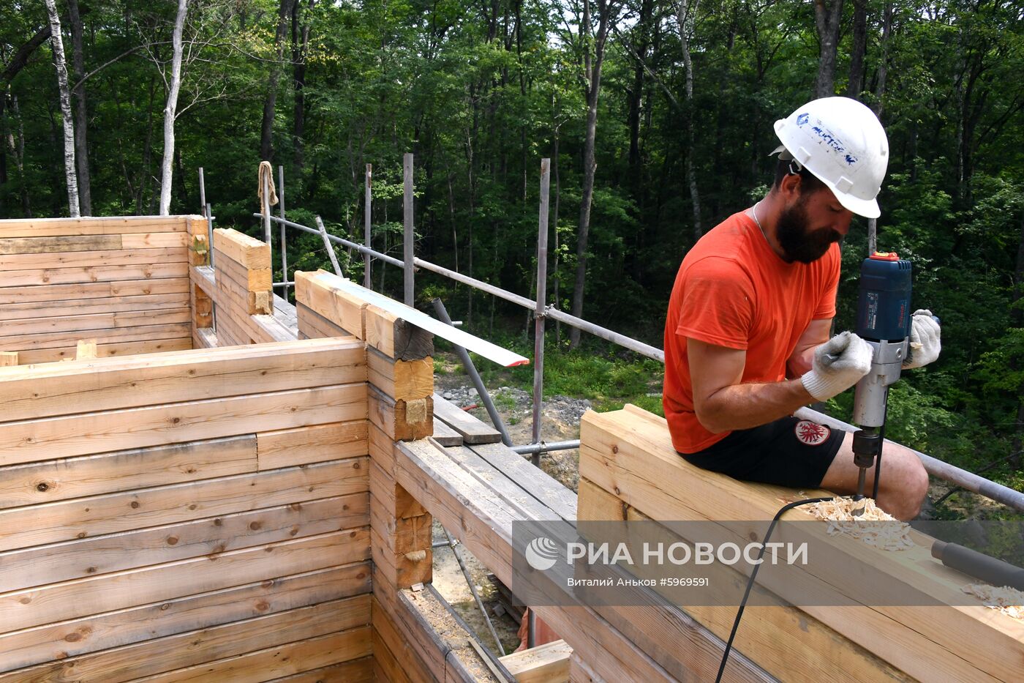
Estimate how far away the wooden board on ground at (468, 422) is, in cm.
368.8
